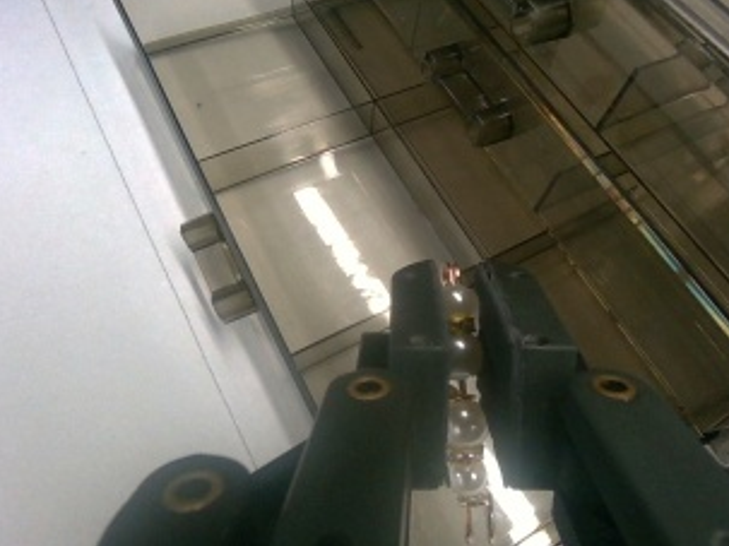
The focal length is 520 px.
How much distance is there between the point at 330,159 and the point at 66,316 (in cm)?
9.9

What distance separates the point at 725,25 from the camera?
0.09m

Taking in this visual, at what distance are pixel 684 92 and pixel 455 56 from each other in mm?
69

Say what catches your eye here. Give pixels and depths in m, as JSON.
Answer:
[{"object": "bottom drawer", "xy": [301, 234], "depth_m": 0.180}]

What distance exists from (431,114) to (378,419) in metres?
0.16

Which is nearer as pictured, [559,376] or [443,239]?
[559,376]

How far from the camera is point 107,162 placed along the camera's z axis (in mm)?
189

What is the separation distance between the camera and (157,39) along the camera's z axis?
217 mm

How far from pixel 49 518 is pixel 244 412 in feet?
0.17

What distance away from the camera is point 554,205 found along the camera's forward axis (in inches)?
5.43

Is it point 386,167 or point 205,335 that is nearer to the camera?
point 205,335

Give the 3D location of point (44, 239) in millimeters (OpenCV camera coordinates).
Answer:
(-101, -11, 174)

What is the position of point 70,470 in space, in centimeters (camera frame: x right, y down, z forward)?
(-7.7, 5.2, 14.4)

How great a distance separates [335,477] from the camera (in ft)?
0.19

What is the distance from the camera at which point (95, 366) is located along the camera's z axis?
15.7 cm

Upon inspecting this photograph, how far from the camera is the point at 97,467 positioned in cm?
14.4

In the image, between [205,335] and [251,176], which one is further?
[251,176]

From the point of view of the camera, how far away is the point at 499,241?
0.17m
